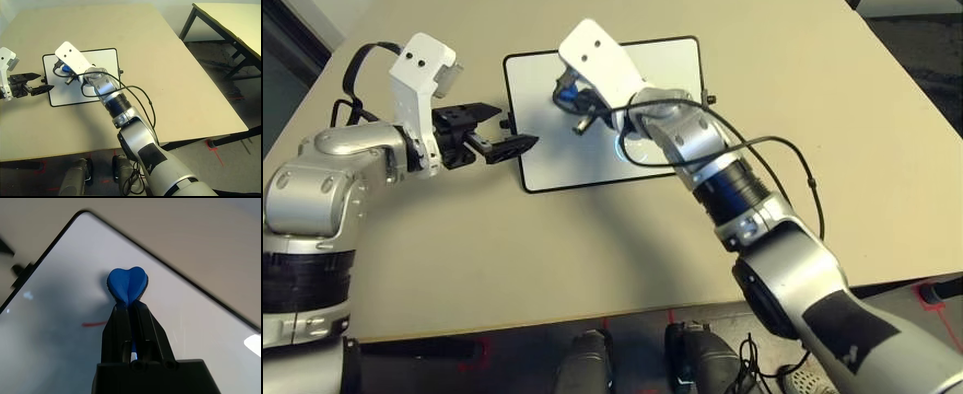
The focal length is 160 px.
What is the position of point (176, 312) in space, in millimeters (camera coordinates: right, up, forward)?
(53, -18, 175)

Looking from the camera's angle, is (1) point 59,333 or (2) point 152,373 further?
(1) point 59,333

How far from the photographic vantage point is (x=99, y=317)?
178 millimetres

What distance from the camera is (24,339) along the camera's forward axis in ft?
0.57

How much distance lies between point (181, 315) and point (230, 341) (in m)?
0.06

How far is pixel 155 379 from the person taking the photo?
0.06 metres

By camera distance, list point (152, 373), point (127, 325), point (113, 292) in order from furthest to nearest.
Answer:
point (113, 292)
point (127, 325)
point (152, 373)

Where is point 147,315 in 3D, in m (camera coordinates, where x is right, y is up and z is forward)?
(0.013, -0.013, 0.106)

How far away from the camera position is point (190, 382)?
61mm

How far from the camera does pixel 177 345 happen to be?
16.6 cm

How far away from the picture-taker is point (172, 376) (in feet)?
0.20

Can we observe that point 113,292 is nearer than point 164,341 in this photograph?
No

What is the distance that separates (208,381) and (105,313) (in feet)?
0.43

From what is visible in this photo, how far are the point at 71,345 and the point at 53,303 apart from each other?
0.05 m

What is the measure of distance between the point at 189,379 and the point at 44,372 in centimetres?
16.1

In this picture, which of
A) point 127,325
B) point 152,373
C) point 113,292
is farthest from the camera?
point 113,292

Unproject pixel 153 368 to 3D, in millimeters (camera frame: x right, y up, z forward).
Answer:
(10, -30, 65)

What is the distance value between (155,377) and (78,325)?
0.13m

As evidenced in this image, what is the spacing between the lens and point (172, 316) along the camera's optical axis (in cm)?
17.5

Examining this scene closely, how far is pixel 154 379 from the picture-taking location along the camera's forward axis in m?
0.06

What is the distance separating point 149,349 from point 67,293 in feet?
0.43

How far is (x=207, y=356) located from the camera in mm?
163

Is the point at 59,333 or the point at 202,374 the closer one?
the point at 202,374
